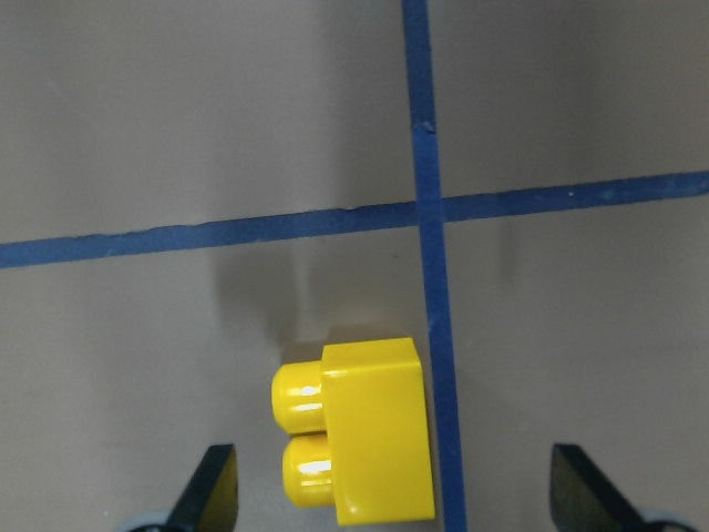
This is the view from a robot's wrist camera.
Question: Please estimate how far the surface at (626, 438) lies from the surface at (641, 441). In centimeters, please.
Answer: 0.7 cm

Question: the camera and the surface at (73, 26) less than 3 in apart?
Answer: no

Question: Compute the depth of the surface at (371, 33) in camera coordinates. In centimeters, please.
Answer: 19.9 cm

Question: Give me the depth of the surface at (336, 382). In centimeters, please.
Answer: 18.9 cm

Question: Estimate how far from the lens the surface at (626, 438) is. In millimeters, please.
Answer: 226 mm

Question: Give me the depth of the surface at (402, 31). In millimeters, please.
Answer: 199 mm

